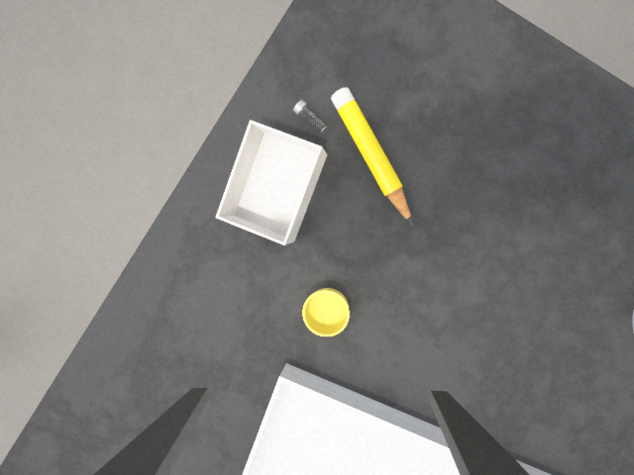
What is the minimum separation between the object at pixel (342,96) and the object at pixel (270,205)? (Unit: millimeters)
24 mm.
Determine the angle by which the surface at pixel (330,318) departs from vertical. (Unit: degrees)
90°.
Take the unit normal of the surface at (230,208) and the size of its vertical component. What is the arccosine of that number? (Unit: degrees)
90°.
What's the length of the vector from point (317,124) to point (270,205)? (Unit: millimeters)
77 mm.
